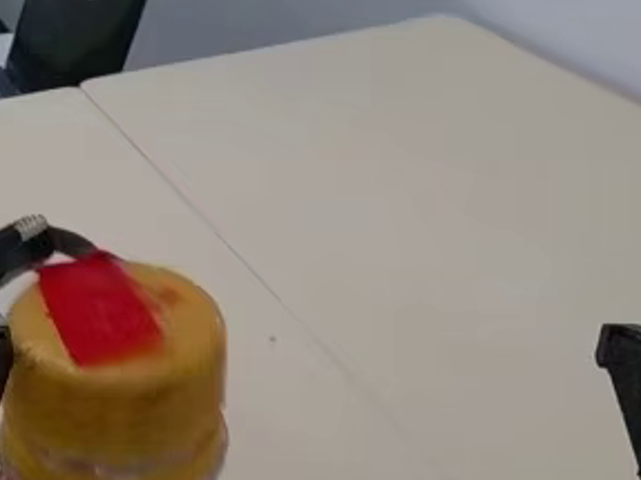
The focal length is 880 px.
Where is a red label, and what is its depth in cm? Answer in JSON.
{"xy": [101, 313], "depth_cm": 11.1}
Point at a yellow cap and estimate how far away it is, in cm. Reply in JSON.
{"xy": [121, 434], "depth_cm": 10.5}
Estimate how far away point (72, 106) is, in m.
0.671
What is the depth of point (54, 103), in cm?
67.5
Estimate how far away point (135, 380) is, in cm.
10.3
